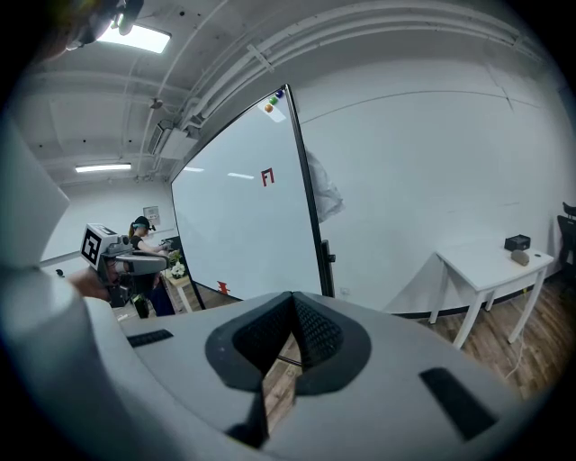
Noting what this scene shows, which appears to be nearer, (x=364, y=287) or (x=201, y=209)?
(x=201, y=209)

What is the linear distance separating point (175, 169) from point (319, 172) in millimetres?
4188

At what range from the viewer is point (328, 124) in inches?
43.42

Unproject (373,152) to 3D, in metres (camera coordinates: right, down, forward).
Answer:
(0.718, -0.648, 0.979)

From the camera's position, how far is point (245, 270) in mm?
616

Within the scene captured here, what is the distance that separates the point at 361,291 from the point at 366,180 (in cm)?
110.6

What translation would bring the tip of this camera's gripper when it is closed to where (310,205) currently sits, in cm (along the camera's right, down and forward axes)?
(6.9, -12.0, 30.1)

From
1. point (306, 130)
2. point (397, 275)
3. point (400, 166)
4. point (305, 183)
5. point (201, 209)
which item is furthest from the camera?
point (306, 130)

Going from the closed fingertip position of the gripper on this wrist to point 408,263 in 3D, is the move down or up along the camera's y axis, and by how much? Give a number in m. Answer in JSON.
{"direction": "down", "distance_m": 0.276}

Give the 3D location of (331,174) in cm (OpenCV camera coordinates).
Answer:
(38.4, -50.2, 120.0)

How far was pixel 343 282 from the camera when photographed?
1.342m

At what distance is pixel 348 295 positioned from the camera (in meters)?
1.337

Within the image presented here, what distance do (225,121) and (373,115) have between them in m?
2.073

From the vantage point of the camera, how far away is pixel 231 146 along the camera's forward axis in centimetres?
51.9

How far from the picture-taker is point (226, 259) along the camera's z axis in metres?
0.675

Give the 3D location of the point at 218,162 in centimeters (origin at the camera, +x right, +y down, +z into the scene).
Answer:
(-35.2, -31.7, 57.8)

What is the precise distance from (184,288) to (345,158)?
3903 mm

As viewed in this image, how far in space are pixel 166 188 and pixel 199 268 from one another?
4.213 m

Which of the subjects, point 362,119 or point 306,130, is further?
point 306,130

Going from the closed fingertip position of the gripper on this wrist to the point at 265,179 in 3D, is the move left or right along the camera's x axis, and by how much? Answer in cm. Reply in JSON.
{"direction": "left", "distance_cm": 8.5}

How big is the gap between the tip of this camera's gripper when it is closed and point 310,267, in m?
0.358

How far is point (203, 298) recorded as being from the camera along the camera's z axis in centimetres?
215.4

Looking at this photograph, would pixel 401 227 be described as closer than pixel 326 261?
No

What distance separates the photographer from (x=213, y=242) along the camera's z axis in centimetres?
70.6

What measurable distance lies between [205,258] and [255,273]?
45.4cm

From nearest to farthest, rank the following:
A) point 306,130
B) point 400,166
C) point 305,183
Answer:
1. point 305,183
2. point 400,166
3. point 306,130

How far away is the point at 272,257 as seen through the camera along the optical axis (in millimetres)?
518
